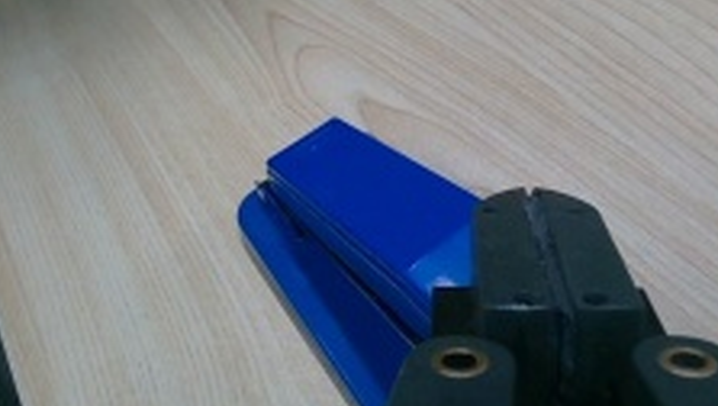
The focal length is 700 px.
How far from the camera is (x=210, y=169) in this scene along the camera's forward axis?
0.24m

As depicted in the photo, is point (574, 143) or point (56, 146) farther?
point (56, 146)

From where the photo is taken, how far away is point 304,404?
0.581 feet

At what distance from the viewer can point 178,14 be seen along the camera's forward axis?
30.7 cm

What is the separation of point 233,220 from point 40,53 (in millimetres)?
146

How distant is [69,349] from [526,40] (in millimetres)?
174

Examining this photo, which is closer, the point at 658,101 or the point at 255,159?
the point at 658,101

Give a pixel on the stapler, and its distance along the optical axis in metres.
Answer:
[352, 217], 0.170 metres

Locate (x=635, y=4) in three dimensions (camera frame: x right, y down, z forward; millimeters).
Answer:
(100, -72, 241)

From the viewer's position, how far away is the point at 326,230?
0.584 feet

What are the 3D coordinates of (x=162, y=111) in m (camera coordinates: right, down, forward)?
(-0.070, -0.033, 0.268)

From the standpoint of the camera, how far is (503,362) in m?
0.07

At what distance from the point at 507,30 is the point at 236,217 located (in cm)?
11.5

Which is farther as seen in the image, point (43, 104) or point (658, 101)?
point (43, 104)

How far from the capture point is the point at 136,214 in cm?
23.6

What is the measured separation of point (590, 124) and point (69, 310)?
0.540ft

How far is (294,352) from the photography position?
0.615 feet

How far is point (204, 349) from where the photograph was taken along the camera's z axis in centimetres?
19.6
